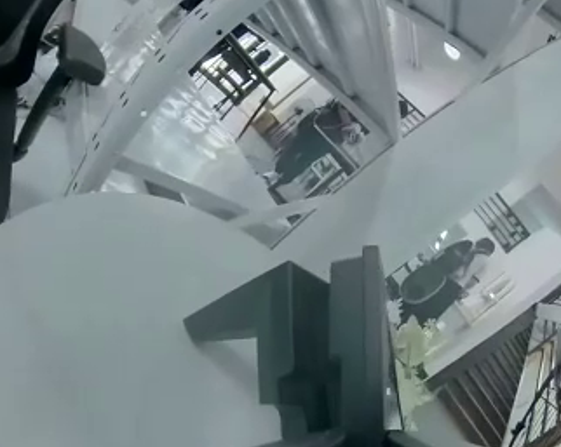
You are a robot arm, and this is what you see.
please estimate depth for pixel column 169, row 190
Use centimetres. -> 51.0 centimetres
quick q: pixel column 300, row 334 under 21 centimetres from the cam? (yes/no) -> yes
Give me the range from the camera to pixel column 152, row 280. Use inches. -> 7.7 inches
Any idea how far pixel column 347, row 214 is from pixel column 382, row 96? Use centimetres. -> 28.2 centimetres
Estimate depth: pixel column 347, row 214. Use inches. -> 24.2 inches
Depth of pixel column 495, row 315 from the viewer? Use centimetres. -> 180.9 centimetres
